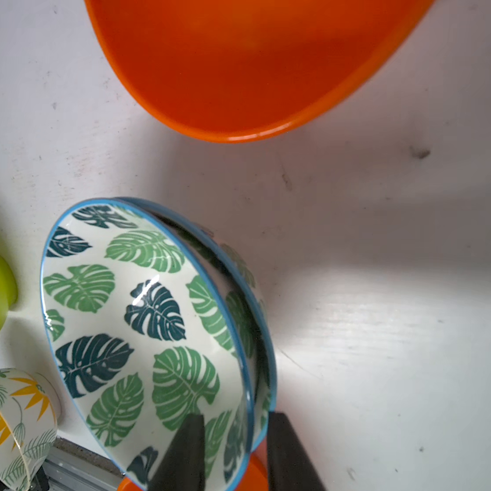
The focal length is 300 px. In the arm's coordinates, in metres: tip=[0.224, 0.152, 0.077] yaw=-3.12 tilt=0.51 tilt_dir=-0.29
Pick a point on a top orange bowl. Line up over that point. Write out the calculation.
Top orange bowl: at (233, 70)
Going straight down, the gripper lands at: (299, 325)
Offset right in the picture ≈ -0.024 m
Offset up in the picture ≈ 0.106 m
Picture right, in the arm's axes = (cos(yaw), sin(yaw)) = (cos(-3.12), sin(-3.12)) = (-1.000, -0.022)
Picture up, in the arm's axes = (-sin(yaw), cos(yaw)) = (0.022, -1.000)
Move = offset right * picture right + offset up * picture up = -0.024 * (-1.000, -0.022) + 0.106 * (0.022, -1.000) = (0.026, -0.105) m
New position = tip + move = (0.224, 0.152) + (0.026, -0.105) = (0.250, 0.047) m
Length of the move = sqrt(0.026^2 + (-0.105)^2) = 0.108 m
Already lined up (within 0.02 m)? 0.108 >= 0.02, so no
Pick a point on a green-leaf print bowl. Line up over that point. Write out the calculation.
Green-leaf print bowl: at (137, 315)
Going straight down, the gripper lands at: (299, 325)
Offset right in the picture ≈ -0.083 m
Offset up in the picture ≈ -0.002 m
Picture right, in the arm's axes = (cos(yaw), sin(yaw)) = (cos(-3.12), sin(-3.12)) = (-1.000, -0.022)
Picture up, in the arm's axes = (-sin(yaw), cos(yaw)) = (0.022, -1.000)
Move = offset right * picture right + offset up * picture up = -0.083 * (-1.000, -0.022) + (-0.002) * (0.022, -1.000) = (0.083, 0.004) m
New position = tip + move = (0.224, 0.152) + (0.083, 0.004) = (0.307, 0.156) m
Length of the move = sqrt(0.083^2 + 0.004^2) = 0.083 m
Already lined up (within 0.02 m)? 0.083 >= 0.02, so no
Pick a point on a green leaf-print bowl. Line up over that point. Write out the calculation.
Green leaf-print bowl: at (219, 257)
Going straight down, the gripper lands at: (299, 325)
Offset right in the picture ≈ -0.012 m
Offset up in the picture ≈ 0.049 m
Picture right, in the arm's axes = (cos(yaw), sin(yaw)) = (cos(-3.12), sin(-3.12)) = (-1.000, -0.022)
Picture up, in the arm's axes = (-sin(yaw), cos(yaw)) = (0.022, -1.000)
Move = offset right * picture right + offset up * picture up = -0.012 * (-1.000, -0.022) + 0.049 * (0.022, -1.000) = (0.013, -0.049) m
New position = tip + move = (0.224, 0.152) + (0.013, -0.049) = (0.237, 0.103) m
Length of the move = sqrt(0.013^2 + (-0.049)^2) = 0.051 m
Already lined up (within 0.02 m)? 0.051 >= 0.02, so no
